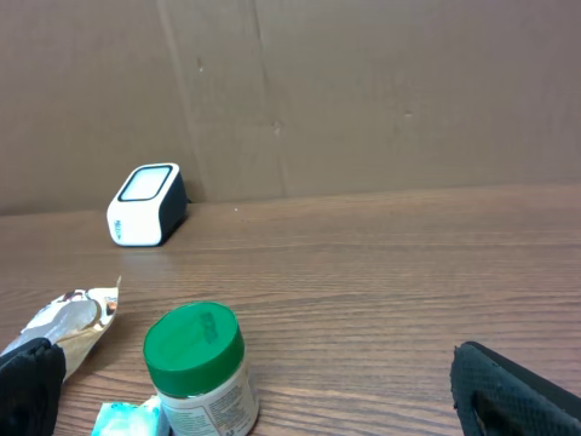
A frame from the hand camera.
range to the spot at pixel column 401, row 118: 566 mm
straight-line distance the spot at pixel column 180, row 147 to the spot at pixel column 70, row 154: 233 mm
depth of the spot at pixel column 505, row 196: 546 mm
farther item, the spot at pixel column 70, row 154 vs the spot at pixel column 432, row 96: the spot at pixel column 70, row 154
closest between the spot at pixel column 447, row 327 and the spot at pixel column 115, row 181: the spot at pixel column 447, row 327
